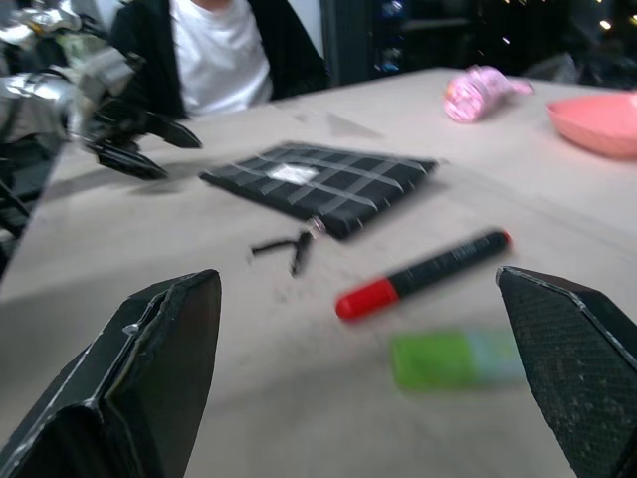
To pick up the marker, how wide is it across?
around 1.5 centimetres
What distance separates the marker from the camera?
around 22.6 centimetres
